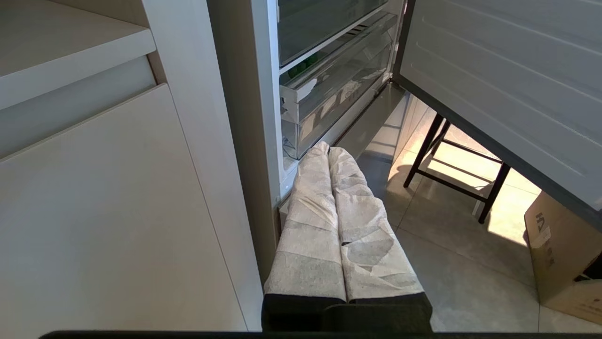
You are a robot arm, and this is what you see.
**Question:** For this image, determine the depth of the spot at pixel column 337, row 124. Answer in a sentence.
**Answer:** From the viewpoint of this photo, the spot at pixel column 337, row 124 is 63.9 cm away.

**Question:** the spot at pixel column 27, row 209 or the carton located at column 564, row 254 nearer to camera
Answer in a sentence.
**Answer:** Between the spot at pixel column 27, row 209 and the carton located at column 564, row 254, the one closer to the camera is the spot at pixel column 27, row 209.

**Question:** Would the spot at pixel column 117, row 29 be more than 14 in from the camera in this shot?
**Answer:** no

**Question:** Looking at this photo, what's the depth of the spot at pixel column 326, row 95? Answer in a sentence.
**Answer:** The distance between the lens and the spot at pixel column 326, row 95 is 53.5 cm.

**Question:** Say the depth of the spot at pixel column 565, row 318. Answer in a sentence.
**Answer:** The spot at pixel column 565, row 318 appears at a camera distance of 114.2 cm.

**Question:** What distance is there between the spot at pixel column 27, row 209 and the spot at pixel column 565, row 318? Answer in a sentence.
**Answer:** Going straight from the spot at pixel column 27, row 209 to the spot at pixel column 565, row 318 covers 159.1 cm.

